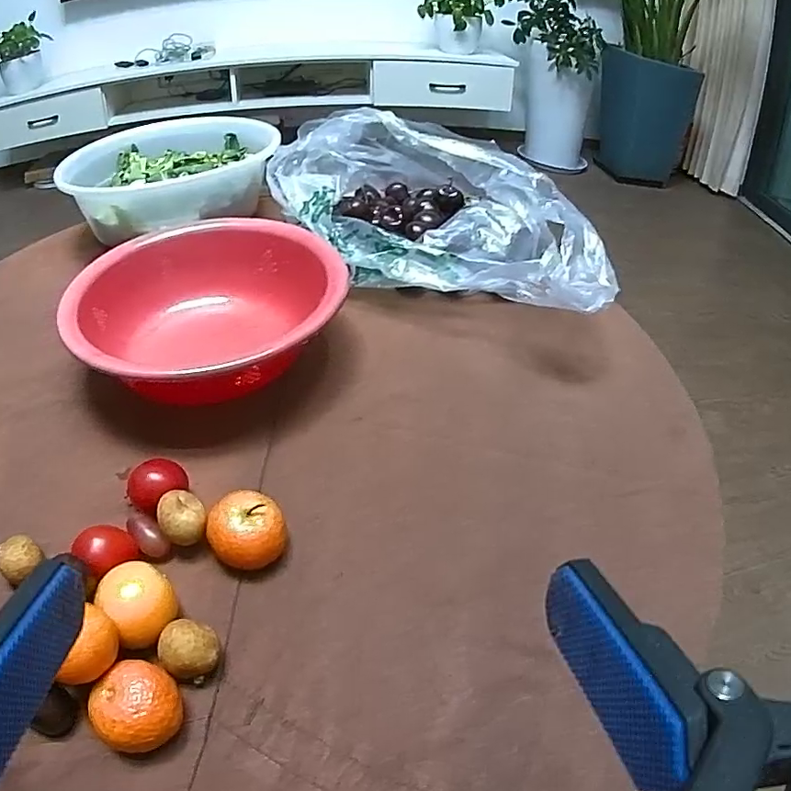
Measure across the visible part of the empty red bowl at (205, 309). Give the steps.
Real size ≈ 18.0 cm
Opposite edges: (63, 343), (348, 283)
Size in pixels = √((348 - 63)² + (343 - 283)²) = 291 px
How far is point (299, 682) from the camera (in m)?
0.222
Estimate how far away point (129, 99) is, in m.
1.942
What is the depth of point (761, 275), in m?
1.438
